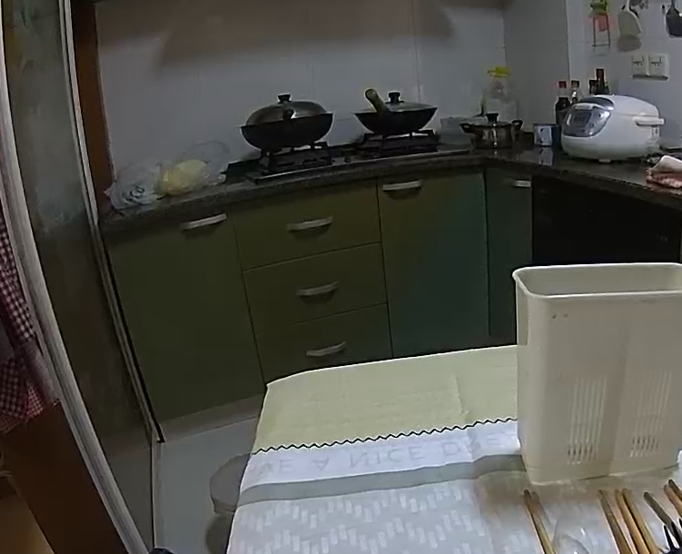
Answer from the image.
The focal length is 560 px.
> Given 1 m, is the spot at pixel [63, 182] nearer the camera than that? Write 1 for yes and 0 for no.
0
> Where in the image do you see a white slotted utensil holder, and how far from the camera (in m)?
[615, 373], 0.35 m
